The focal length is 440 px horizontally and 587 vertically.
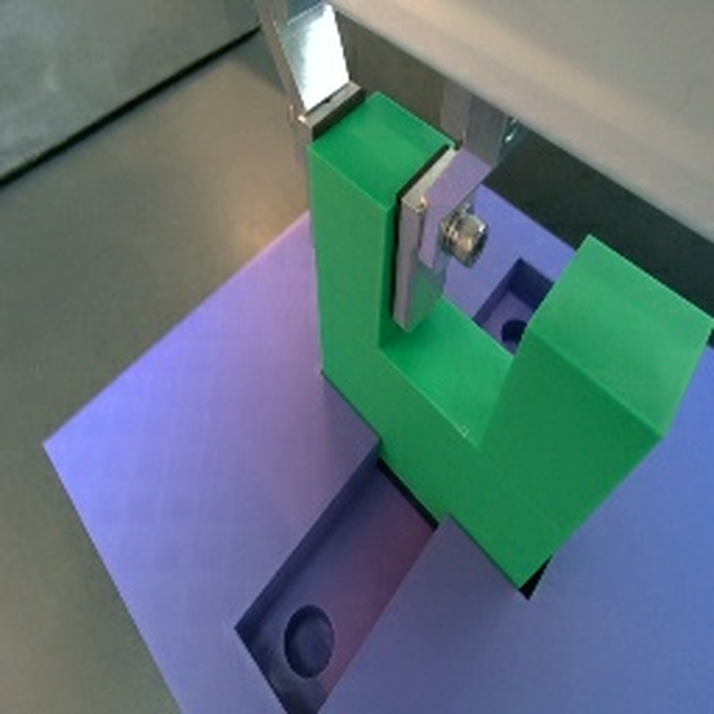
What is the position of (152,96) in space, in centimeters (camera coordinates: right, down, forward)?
(-17.4, -17.2, 38.1)

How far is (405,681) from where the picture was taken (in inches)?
5.52

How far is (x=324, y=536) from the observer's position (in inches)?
7.08

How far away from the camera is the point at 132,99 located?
371 millimetres

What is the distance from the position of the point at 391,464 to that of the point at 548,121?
5.25 inches

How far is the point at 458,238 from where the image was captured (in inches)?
4.43

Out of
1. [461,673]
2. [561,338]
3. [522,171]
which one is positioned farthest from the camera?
[522,171]

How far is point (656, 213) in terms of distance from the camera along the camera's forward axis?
0.318m

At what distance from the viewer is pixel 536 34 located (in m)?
0.065

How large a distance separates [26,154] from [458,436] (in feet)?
1.211

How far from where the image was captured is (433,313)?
6.30 inches

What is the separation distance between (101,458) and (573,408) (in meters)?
0.169

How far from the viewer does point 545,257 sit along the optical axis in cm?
22.2

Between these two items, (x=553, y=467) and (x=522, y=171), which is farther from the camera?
(x=522, y=171)

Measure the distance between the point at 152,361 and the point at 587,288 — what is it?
171 millimetres

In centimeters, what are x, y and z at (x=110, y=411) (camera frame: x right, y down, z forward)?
(-10.1, 1.7, 18.2)

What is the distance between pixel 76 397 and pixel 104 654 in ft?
0.362

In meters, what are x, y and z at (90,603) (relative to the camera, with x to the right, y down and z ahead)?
(-0.120, 0.086, 0.199)

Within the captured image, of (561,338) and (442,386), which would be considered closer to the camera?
(561,338)

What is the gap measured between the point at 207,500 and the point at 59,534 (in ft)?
0.342

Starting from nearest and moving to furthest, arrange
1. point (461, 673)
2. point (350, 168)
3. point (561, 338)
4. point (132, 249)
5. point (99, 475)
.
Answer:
point (561, 338)
point (350, 168)
point (461, 673)
point (99, 475)
point (132, 249)

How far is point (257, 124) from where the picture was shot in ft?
1.188
